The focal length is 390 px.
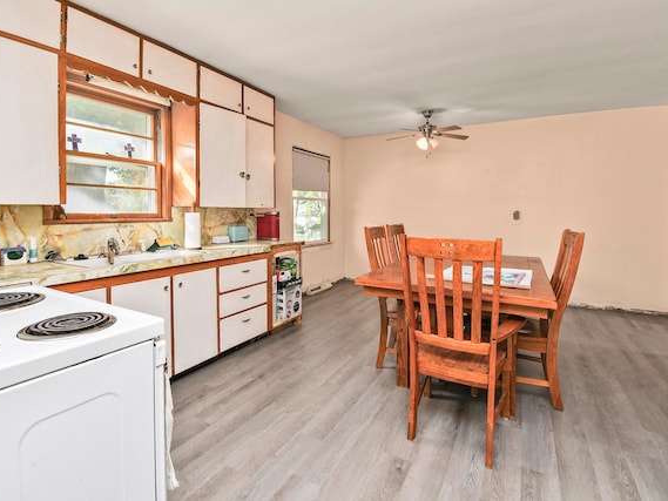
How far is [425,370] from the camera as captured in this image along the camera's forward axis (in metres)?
2.03

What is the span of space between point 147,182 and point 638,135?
17.3ft

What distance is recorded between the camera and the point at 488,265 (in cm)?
292

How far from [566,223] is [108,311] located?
206 inches

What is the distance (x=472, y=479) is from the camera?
1.77 metres

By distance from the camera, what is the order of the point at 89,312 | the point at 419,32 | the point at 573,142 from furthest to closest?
the point at 573,142 → the point at 419,32 → the point at 89,312

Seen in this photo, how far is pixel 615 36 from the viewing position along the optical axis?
9.21 feet

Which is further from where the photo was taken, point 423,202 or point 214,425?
point 423,202

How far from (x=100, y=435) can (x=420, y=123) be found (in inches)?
202

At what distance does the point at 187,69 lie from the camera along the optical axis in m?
3.03

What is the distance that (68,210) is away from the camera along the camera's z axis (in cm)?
261

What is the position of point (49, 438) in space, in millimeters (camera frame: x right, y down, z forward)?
(-633, 418, 856)

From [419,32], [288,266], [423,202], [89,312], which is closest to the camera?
[89,312]

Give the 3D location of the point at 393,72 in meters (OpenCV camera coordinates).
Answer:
(0.52, -1.56, 3.47)

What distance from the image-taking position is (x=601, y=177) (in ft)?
15.8

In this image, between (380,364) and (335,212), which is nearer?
(380,364)

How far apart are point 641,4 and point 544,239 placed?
318 centimetres

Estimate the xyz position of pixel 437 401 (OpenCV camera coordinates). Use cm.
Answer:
(64, 94, 248)

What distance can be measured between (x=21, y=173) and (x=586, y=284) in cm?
565

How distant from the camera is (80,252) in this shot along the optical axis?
263 cm

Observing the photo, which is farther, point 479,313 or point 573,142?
point 573,142

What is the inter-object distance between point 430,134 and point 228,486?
3.92m

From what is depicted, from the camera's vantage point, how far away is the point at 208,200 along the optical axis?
3318 mm
